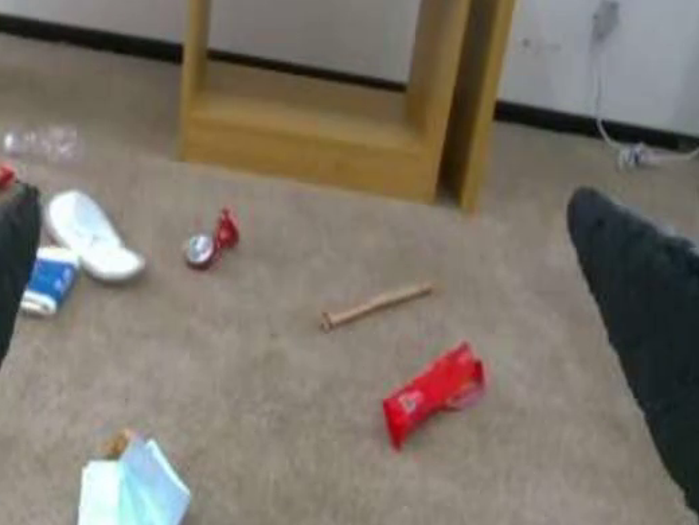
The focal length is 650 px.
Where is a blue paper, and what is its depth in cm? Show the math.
Position in the image: (127, 504)
Edge pixels: (79, 499), (187, 509)
Size in pixels = √((187 − 79)² + (509 − 499)²) = 108 px
Actual size ≈ 11.5 cm
Depth = focal length × actual size / size in pixels = 650 × 11.5 / 108 = 69.2 cm
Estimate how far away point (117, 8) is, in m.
2.020
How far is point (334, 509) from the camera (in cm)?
75.9
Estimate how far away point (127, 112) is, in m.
1.670
